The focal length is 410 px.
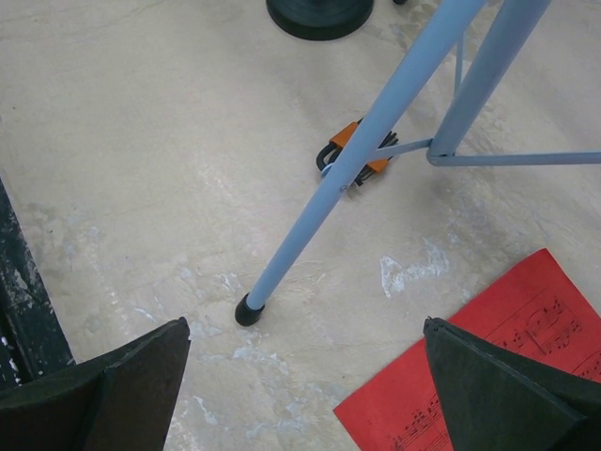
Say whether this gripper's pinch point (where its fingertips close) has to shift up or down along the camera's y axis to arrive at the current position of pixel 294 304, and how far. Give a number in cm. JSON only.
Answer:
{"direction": "down", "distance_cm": 2.5}

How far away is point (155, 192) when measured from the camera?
0.358 meters

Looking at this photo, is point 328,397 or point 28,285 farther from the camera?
point 28,285

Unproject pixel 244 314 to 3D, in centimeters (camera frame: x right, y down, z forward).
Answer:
(-4.1, 6.6, 30.2)

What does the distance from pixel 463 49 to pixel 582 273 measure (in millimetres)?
232

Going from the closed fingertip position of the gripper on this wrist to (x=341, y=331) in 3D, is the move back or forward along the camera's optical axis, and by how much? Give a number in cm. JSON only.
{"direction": "forward", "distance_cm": 16.8}

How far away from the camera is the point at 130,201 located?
1.166ft

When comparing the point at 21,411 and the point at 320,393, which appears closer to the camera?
the point at 21,411

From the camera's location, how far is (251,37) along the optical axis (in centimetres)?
40.6

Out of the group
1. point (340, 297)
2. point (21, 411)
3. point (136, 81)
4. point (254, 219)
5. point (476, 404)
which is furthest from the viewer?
point (136, 81)

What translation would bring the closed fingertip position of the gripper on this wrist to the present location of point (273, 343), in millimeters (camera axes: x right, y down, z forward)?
(-22, 53, 167)

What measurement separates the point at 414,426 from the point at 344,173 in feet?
0.657

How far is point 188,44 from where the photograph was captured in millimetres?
406

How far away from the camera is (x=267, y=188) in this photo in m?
0.354

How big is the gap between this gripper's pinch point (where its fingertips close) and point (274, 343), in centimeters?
17.6

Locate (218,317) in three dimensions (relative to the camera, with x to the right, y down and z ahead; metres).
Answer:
(-0.064, 0.072, 0.321)

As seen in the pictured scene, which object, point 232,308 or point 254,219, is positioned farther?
point 254,219

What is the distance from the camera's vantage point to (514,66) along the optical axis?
0.385 m

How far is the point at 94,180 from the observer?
364 mm

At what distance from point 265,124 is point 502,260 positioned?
0.774 ft

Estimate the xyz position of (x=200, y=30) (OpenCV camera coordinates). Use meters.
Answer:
(-0.100, -0.195, 0.412)

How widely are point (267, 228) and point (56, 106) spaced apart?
0.238 m

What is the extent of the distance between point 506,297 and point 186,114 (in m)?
0.319

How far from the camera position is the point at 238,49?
1.321ft

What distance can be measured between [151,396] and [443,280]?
0.262 m

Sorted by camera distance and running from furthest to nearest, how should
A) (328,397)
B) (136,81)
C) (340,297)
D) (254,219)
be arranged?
(136,81)
(254,219)
(340,297)
(328,397)

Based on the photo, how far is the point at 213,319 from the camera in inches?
12.61
